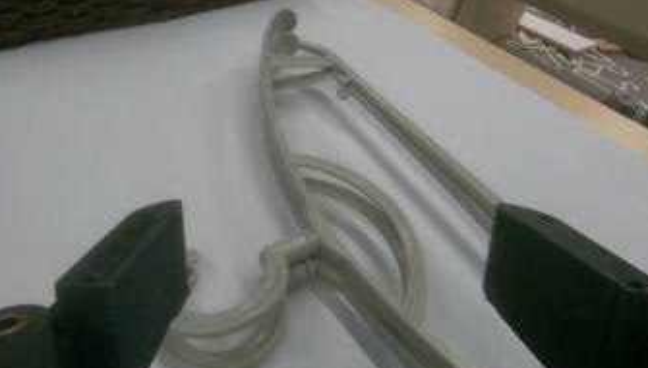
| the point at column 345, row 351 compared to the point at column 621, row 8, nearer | the point at column 345, row 351 |
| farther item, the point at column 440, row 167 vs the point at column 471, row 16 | the point at column 471, row 16 |
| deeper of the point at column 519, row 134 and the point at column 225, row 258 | the point at column 519, row 134 |
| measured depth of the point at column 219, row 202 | 252 millimetres |
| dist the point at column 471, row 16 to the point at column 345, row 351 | 1912 millimetres |
